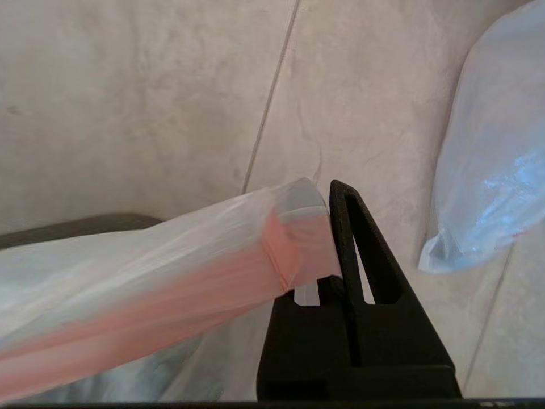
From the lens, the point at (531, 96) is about 28.0 cm away.
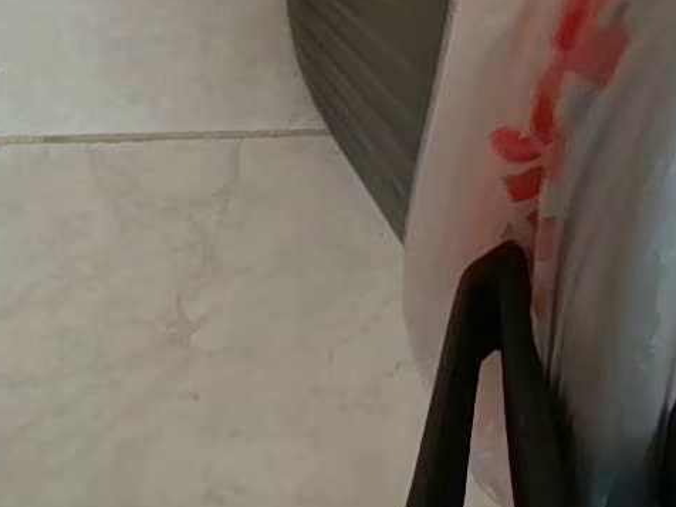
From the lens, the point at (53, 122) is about 35.0 cm away.
